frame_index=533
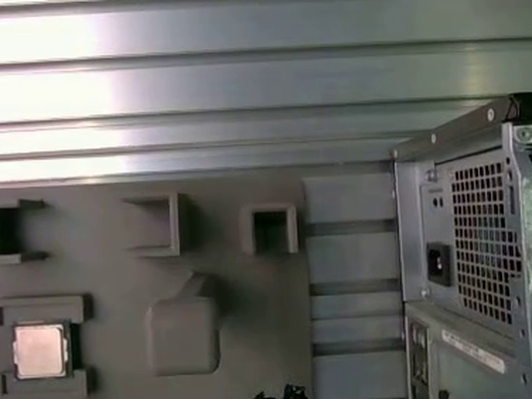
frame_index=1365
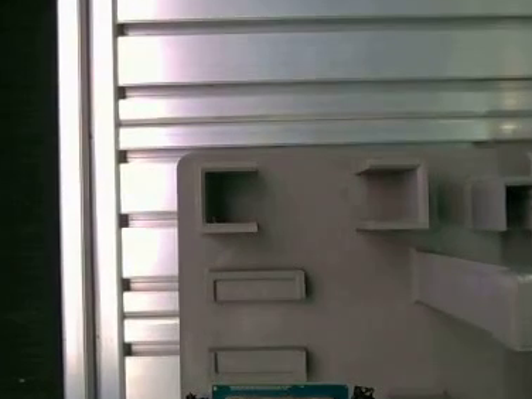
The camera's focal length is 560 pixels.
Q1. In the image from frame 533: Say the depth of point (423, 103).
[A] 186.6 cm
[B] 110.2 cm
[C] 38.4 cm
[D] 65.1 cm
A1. C

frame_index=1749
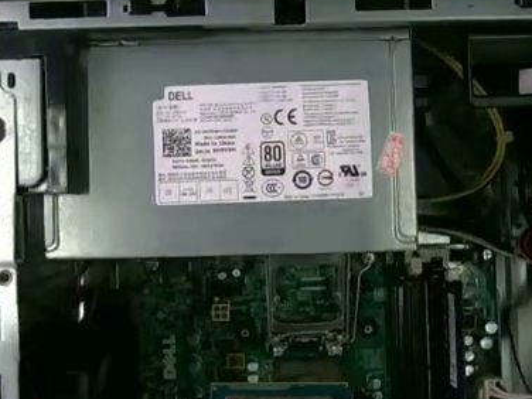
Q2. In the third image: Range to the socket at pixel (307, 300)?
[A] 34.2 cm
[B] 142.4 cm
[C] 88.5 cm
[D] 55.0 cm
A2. A

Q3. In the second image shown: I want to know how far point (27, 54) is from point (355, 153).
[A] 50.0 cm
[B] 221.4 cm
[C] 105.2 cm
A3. C

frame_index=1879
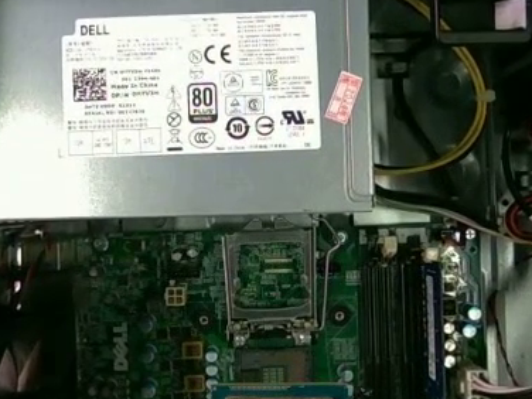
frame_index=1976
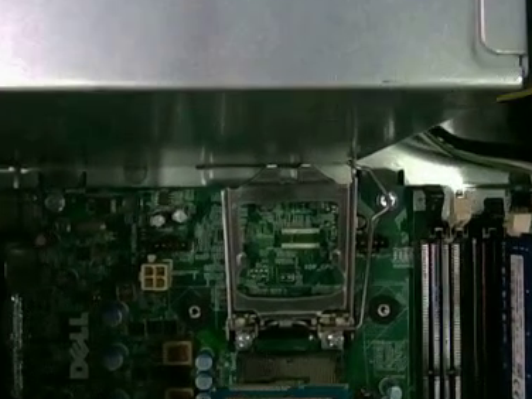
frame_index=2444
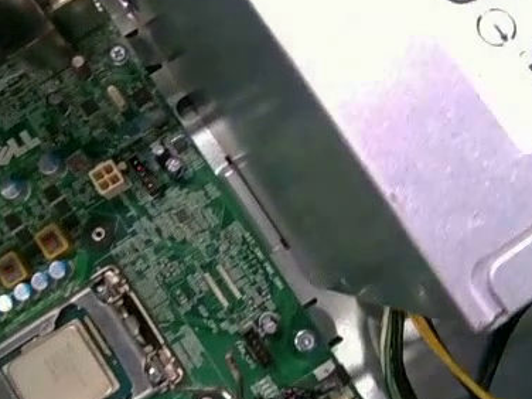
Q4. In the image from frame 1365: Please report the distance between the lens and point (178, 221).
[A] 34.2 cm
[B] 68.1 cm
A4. A

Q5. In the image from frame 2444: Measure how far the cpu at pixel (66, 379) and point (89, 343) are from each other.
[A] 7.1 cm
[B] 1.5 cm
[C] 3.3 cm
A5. B

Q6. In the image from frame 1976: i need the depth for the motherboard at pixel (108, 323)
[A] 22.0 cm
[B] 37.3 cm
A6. A

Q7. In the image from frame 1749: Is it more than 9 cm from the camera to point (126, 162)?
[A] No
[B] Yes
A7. B

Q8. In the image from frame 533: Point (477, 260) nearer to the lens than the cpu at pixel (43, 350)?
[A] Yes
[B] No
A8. A

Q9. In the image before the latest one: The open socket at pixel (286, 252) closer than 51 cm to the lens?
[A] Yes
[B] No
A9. A

